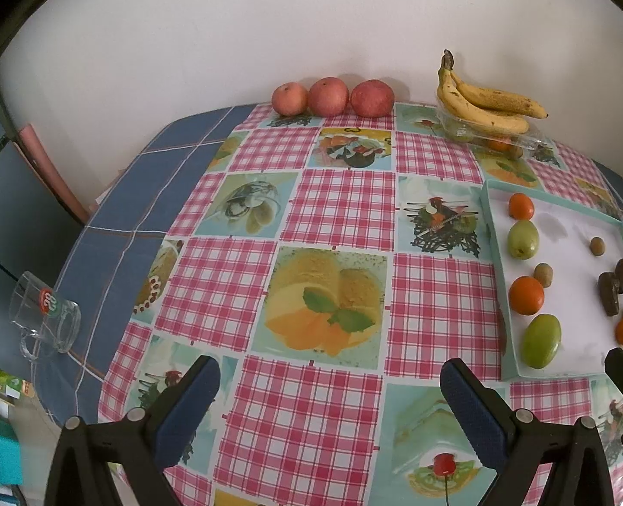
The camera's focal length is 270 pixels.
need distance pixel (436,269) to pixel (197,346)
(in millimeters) Just about 251 millimeters.
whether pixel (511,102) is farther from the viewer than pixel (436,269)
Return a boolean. True
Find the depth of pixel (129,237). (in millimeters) Depth: 349 millimeters.
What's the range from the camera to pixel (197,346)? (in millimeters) Roughly 235 millimeters from the viewpoint.
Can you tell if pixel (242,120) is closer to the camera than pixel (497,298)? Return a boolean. False
